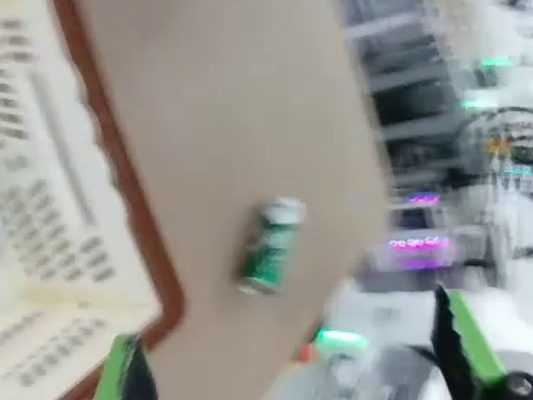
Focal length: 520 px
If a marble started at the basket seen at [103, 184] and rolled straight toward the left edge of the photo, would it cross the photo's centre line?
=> No
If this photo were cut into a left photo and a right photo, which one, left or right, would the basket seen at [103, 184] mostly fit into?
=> Left
